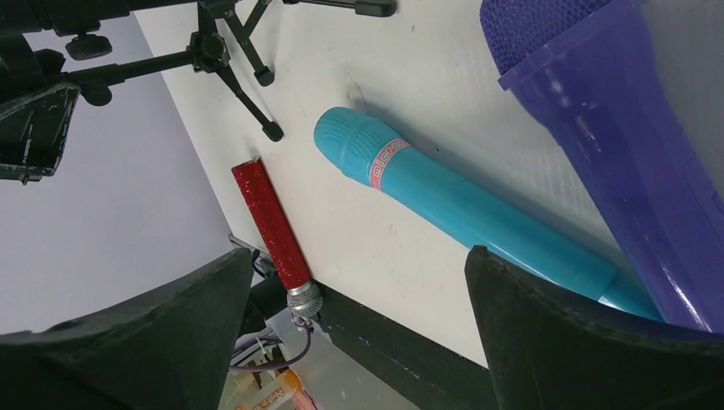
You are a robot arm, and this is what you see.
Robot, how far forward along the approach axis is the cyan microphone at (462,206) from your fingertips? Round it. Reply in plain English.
2 in.
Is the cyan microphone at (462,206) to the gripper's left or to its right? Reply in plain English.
From what I can see, right.
